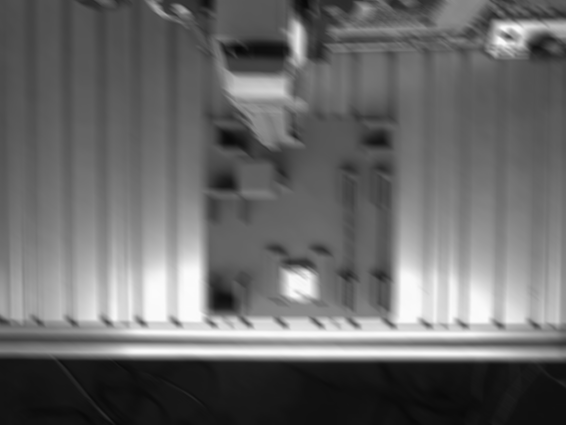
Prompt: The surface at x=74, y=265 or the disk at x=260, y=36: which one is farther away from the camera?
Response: surface at x=74, y=265

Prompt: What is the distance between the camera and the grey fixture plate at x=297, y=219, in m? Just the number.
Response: 0.470

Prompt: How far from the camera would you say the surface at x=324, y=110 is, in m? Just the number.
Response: 0.470

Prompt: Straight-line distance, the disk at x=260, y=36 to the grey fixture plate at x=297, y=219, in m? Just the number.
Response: 0.363

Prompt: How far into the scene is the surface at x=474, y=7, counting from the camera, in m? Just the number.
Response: 0.357

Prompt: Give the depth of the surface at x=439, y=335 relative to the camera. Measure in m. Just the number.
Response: 0.473

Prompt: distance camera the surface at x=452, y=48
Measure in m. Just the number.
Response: 0.459

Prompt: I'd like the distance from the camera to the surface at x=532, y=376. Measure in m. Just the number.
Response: 1.289

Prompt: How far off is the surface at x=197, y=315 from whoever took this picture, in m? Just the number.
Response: 0.492

